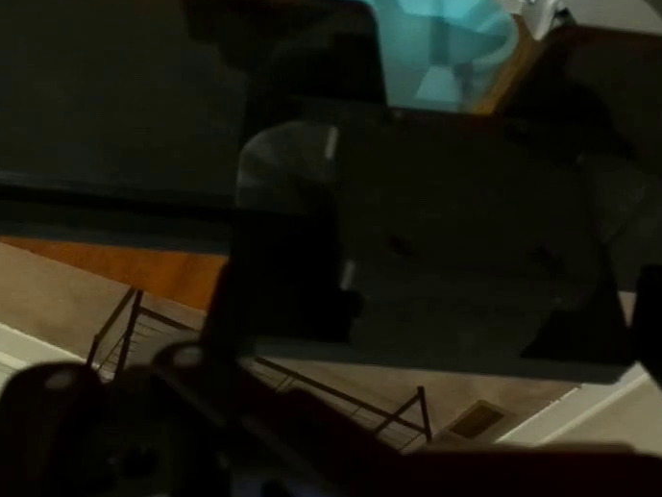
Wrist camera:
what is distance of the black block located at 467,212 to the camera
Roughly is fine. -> 14 centimetres
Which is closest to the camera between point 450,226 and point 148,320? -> point 450,226
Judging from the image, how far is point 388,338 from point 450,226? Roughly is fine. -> 3 centimetres
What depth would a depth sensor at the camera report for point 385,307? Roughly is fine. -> 14 centimetres
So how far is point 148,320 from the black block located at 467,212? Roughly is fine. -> 171 centimetres
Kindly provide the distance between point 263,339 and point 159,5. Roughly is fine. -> 8 centimetres
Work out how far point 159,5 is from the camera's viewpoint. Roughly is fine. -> 16 centimetres
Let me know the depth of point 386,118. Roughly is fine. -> 16 centimetres
